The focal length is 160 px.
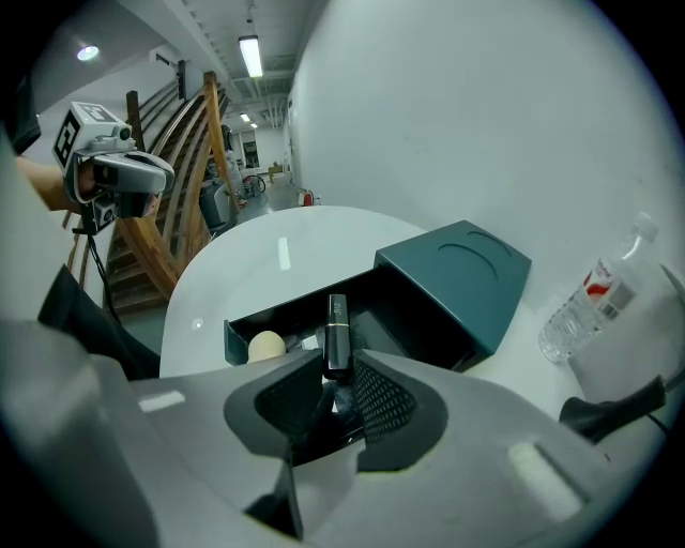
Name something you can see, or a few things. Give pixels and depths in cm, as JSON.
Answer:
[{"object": "black lipstick tube", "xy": [336, 332], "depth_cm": 12.8}, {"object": "beige sponge", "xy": [265, 346], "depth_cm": 12.8}]

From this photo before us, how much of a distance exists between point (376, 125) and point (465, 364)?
2.311 ft

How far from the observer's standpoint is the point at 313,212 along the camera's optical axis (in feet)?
1.467

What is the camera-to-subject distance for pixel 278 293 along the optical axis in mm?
226

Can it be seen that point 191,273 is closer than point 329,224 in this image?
Yes

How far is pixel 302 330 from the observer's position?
176 mm

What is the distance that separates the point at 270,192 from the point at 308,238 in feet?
13.241

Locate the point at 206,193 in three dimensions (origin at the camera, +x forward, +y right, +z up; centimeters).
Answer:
(148.9, -160.6, 94.2)

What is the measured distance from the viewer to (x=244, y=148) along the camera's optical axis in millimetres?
3640

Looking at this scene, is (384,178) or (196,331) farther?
(384,178)

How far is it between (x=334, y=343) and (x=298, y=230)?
303mm

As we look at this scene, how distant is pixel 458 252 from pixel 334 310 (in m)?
0.180

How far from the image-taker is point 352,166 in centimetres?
71.4

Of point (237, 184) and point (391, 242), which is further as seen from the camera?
point (237, 184)

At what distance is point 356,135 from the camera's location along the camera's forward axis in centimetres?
59.7

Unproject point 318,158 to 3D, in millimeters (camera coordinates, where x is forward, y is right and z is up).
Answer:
(1253, -193, 999)

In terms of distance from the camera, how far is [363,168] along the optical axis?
63.0 centimetres

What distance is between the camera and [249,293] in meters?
0.225
